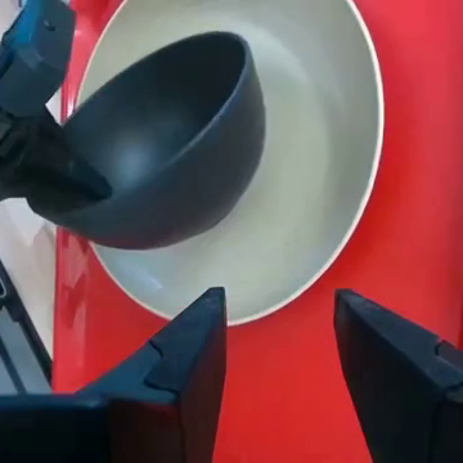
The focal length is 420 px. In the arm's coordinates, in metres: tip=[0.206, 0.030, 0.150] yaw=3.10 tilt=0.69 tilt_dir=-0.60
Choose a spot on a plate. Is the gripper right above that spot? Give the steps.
Plate: at (323, 154)
Spot straight below the gripper: (424, 261)
Offset right in the image ≈ -0.060 m
Offset up in the image ≈ 0.066 m
Image right, in the arm's axes = (cos(yaw), sin(yaw)) = (cos(3.10), sin(3.10)) = (-0.999, 0.042)
Image up, in the arm's axes = (-sin(yaw), cos(yaw)) = (-0.042, -0.999)
Move = offset right · image right + offset up · image up = -0.060 · (-0.999, 0.042) + 0.066 · (-0.042, -0.999) = (0.057, -0.068) m
Goal = tip + move = (0.206, 0.030) + (0.057, -0.068) = (0.263, -0.038) m
Distance to move = √(0.057² + (-0.068)²) = 0.089 m
Lined up (within 0.02 m)? 0.089 ≥ 0.02, so no
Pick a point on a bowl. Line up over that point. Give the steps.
Bowl: at (165, 134)
Spot straight below the gripper: (424, 261)
Offset right in the image ≈ -0.163 m
Offset up in the image ≈ 0.084 m
Image right, in the arm's axes = (cos(yaw), sin(yaw)) = (cos(3.10), sin(3.10)) = (-0.999, 0.042)
Image up, in the arm's axes = (-sin(yaw), cos(yaw)) = (-0.042, -0.999)
Move = offset right · image right + offset up · image up = -0.163 · (-0.999, 0.042) + 0.084 · (-0.042, -0.999) = (0.159, -0.091) m
Goal = tip + move = (0.206, 0.030) + (0.159, -0.091) = (0.365, -0.061) m
Distance to move = √(0.159² + (-0.091)²) = 0.183 m
Lined up to begin with (within 0.02 m)? 0.183 ≥ 0.02, so no
